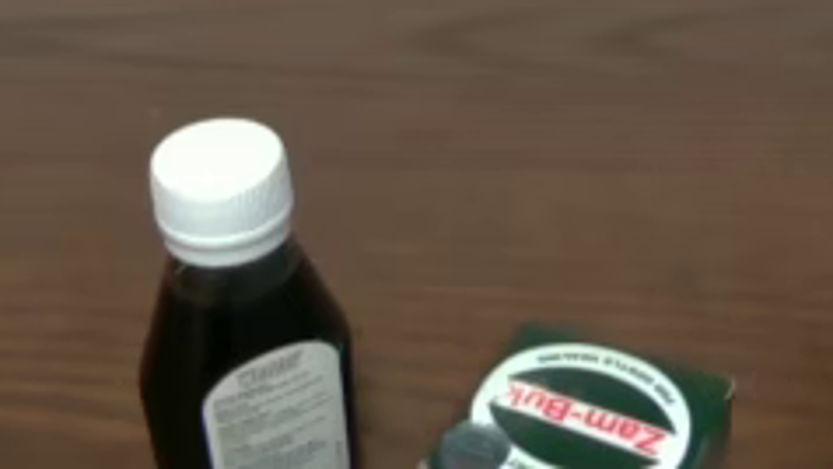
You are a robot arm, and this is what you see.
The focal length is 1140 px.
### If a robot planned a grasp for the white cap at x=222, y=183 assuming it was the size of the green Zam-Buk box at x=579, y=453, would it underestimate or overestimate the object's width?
overestimate

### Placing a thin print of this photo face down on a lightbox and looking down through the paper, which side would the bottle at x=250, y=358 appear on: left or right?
right

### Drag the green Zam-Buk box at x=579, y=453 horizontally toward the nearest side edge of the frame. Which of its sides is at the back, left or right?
left

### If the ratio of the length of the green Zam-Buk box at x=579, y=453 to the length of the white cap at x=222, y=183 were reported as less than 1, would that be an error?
yes

